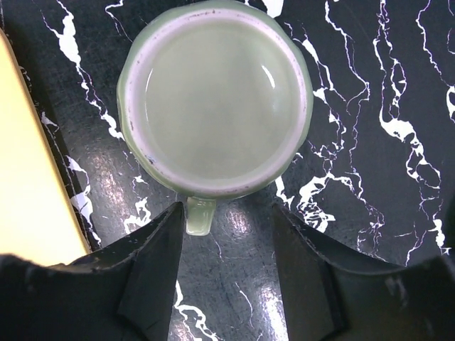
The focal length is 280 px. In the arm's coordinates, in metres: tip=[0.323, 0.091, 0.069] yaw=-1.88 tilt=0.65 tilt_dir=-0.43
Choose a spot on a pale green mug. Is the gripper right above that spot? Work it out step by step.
Pale green mug: at (215, 91)
Where the gripper would land: (220, 181)
Gap right in the image ≈ -0.006 m
Gap up in the image ≈ 0.059 m
Image right, in the arm's axes = (cos(yaw), sin(yaw)) = (cos(-1.88), sin(-1.88)) = (-0.304, -0.953)
Image up, in the arm's axes = (-sin(yaw), cos(yaw)) = (0.953, -0.304)
Move = gap right * image right + gap up * image up = -0.006 * (-0.304, -0.953) + 0.059 * (0.953, -0.304) = (0.058, -0.012) m
Target = tip + move = (0.323, 0.091) + (0.058, -0.012) = (0.381, 0.079) m
Length of the move = sqrt(0.058^2 + (-0.012)^2) = 0.059 m
Lined up (within 0.02 m)? 0.059 >= 0.02, so no
